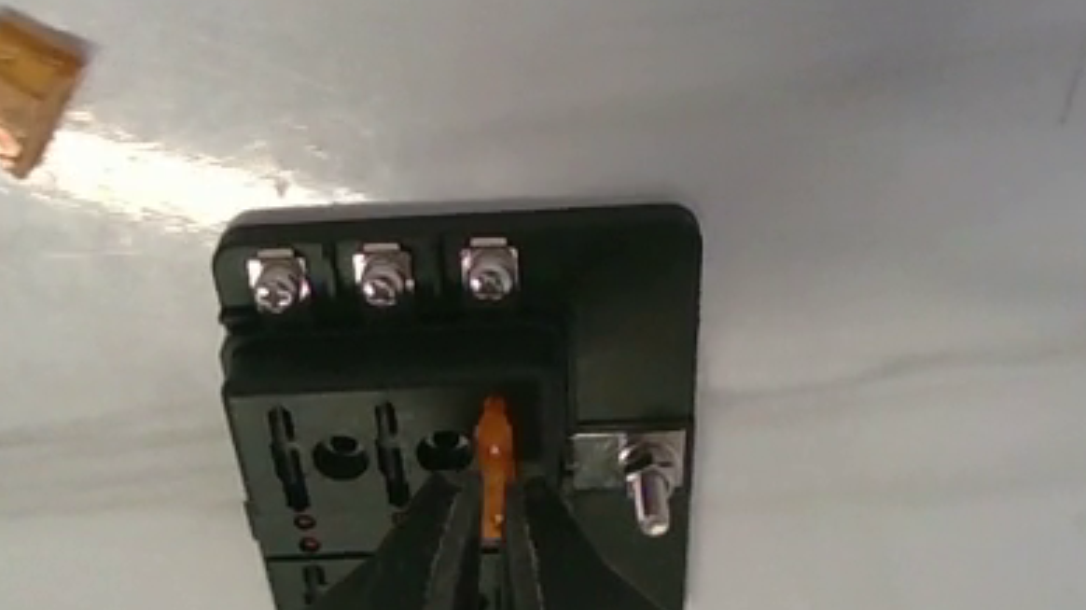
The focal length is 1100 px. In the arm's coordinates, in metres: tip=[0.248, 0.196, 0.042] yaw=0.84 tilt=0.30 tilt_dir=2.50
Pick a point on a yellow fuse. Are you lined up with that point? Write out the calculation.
Yellow fuse: pixel (12, 90)
Spot straight below the gripper: (468, 483)
Error right in the image ≈ -0.062 m
Error up in the image ≈ 0.047 m
Image right, in the arm's axes = (cos(yaw), sin(yaw)) = (cos(0.84), sin(0.84)) = (0.667, 0.745)
Image up, in the arm's axes = (-sin(yaw), cos(yaw)) = (-0.745, 0.667)
Move = error right × image right + error up × image up = -0.062 × (0.667, 0.745) + 0.047 × (-0.745, 0.667) = (-0.076, -0.015) m
Target = tip + move = (0.248, 0.196) + (-0.076, -0.015) = (0.172, 0.181) m
Length of the move = √((-0.076)² + (-0.015)²) = 0.077 m
Lined up (within 0.02 m)? 0.077 ≥ 0.02, so no
